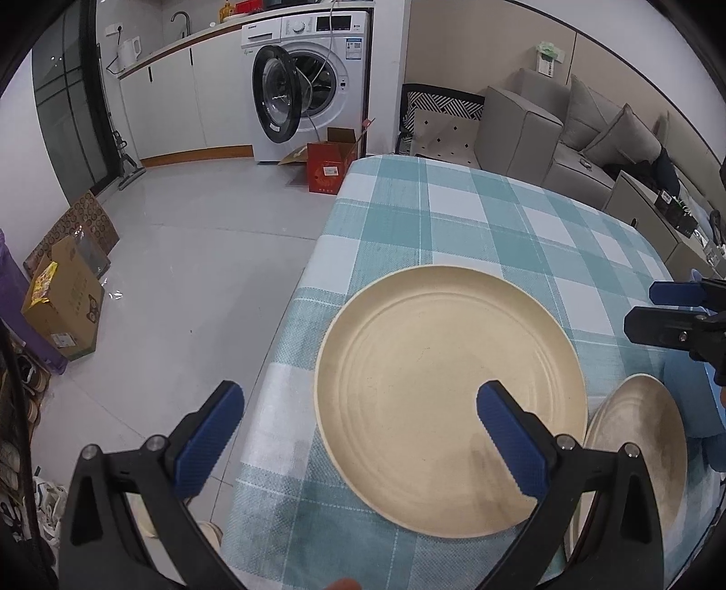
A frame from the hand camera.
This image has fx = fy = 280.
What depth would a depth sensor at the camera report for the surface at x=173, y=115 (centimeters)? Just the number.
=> 120.1
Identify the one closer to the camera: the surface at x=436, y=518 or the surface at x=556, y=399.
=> surface at x=436, y=518
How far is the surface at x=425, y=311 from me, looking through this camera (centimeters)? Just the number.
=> 21.4
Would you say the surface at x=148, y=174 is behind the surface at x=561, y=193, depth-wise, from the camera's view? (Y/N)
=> Y
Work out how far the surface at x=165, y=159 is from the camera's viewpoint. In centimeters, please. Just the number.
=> 148.1
